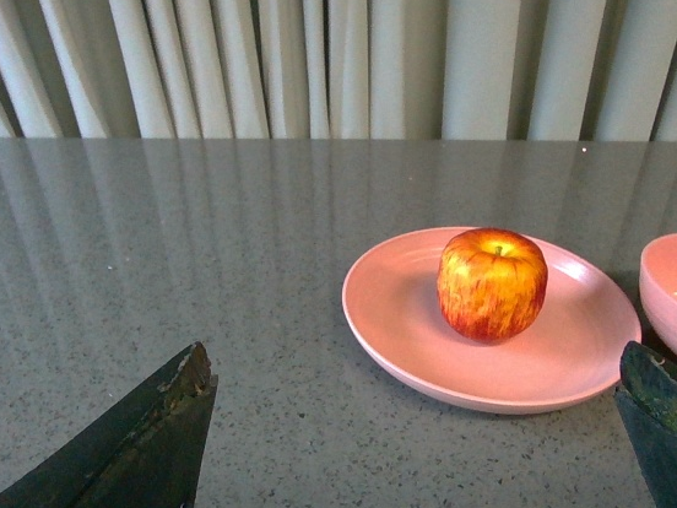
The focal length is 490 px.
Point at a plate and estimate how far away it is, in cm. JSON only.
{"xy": [561, 362], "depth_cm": 30.8}
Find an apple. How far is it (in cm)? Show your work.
Position in the image: (492, 279)
Opposite edges: (483, 342), (499, 230)
Apparent size = √((499 − 483)² + (342 − 230)²) = 113 px
Real size ≈ 7.3 cm
Distance from the camera = focal length × real size / apparent size = 490 × 7.3 / 113 = 31.7 cm
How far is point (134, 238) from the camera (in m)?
0.459
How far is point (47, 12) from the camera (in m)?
0.624
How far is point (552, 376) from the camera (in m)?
0.299
